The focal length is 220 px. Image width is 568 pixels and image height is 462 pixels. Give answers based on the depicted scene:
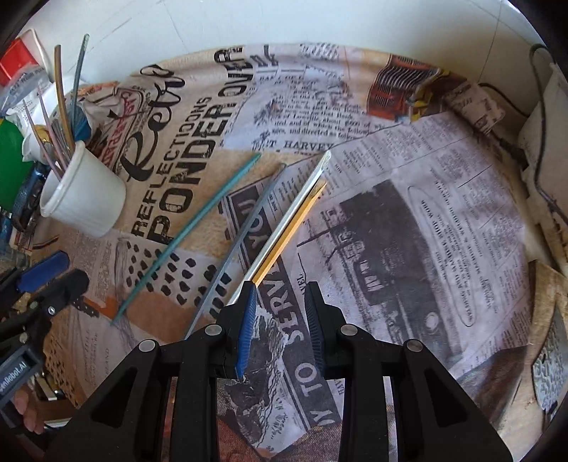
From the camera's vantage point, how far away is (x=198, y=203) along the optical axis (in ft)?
0.64

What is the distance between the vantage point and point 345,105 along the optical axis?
0.688 ft

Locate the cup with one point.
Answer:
(85, 195)

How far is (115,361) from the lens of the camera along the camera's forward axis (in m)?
0.15

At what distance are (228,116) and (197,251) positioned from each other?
0.545ft

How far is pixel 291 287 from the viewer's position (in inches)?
6.17

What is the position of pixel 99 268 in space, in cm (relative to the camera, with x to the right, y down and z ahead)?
(-21.1, 4.0, 19.5)

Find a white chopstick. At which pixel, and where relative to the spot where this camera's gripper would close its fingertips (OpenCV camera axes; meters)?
(294, 210), offset (0.013, -0.056, 0.046)

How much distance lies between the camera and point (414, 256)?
0.480 feet

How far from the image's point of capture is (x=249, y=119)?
22.3 centimetres

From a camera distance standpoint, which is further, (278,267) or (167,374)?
(278,267)

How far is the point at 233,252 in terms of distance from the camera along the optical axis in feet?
0.56

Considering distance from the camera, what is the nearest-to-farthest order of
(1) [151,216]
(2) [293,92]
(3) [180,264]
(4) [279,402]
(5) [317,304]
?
1. (5) [317,304]
2. (4) [279,402]
3. (3) [180,264]
4. (1) [151,216]
5. (2) [293,92]

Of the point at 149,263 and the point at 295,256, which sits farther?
the point at 149,263

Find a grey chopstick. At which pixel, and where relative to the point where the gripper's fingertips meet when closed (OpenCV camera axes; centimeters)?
(235, 243), offset (-3.4, -3.0, 4.1)

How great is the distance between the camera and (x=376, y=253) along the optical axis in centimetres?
15.2

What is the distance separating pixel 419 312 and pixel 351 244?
7.7cm

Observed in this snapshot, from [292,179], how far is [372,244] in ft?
0.28

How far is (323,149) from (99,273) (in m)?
0.28

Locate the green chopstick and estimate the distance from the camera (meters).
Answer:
[191, 227], 0.186 meters

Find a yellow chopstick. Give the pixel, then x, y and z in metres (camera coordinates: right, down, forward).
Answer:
(294, 227), at (0.013, -0.005, 0.170)

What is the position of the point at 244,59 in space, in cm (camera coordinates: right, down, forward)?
(-4.4, -23.1, 22.0)
